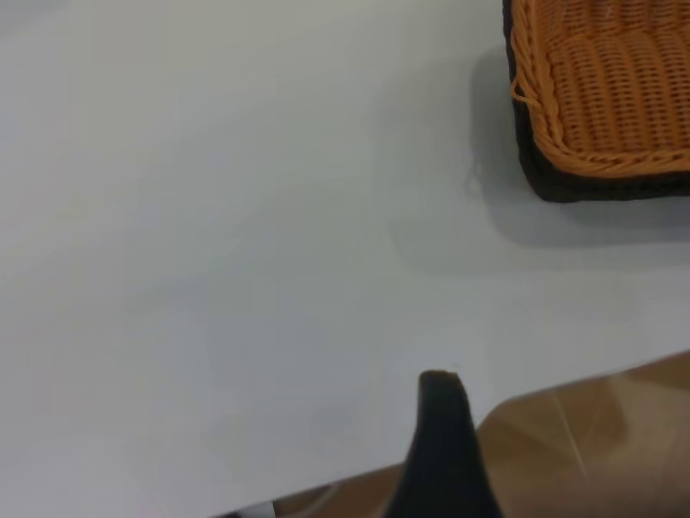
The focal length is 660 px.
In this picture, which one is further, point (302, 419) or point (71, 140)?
point (71, 140)

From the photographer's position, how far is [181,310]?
55.3cm

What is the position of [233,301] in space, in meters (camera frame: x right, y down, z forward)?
(-0.100, 0.029, 0.554)

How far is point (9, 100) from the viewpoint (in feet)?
2.034

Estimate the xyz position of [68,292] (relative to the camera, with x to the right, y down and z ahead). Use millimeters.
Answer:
(-238, 22, 559)

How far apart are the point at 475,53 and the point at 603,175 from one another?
0.245m

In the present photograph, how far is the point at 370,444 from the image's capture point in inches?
20.25

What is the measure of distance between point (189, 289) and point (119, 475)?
15.4cm

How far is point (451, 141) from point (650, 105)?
16.4cm

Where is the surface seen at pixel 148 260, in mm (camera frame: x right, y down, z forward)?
(-175, -5, 568)

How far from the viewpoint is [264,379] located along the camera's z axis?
533 millimetres

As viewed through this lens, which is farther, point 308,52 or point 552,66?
point 308,52

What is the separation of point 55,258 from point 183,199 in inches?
4.65

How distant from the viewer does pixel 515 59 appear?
0.479 metres

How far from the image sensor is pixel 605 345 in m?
0.539

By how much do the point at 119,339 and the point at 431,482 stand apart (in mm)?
500

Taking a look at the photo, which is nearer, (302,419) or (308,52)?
(302,419)

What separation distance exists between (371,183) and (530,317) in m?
0.180

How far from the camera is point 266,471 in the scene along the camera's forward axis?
1.669 feet

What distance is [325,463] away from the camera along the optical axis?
510 millimetres

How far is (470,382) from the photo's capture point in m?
0.530
